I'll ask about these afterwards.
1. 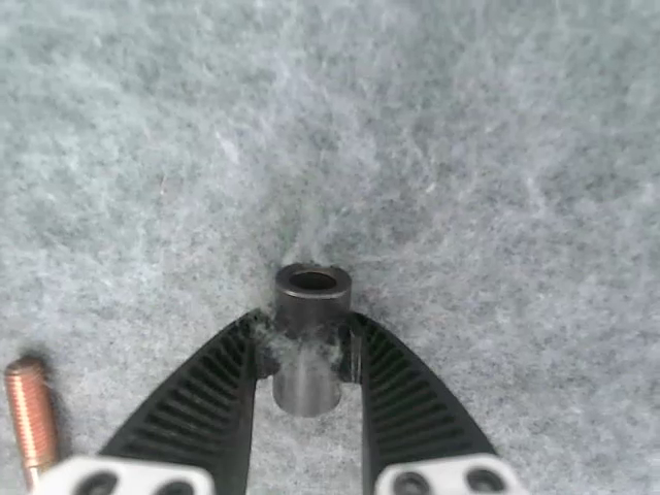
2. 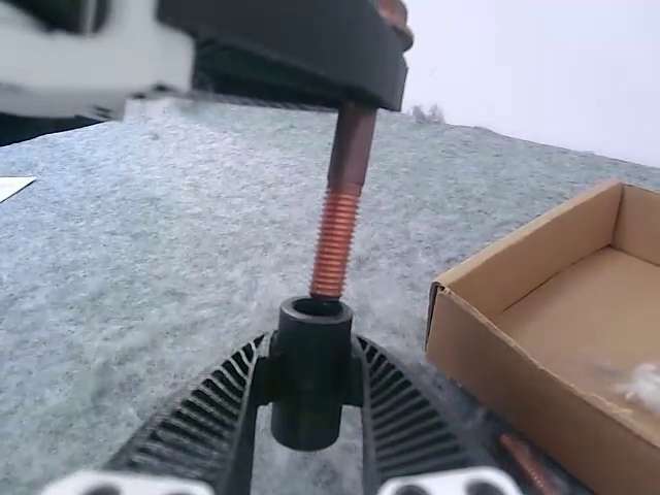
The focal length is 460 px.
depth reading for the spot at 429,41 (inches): 17.9
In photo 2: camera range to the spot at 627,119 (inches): 14.3
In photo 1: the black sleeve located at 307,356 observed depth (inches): 4.1
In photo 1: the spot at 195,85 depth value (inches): 4.0
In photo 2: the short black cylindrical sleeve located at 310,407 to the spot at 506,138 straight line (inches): 14.8
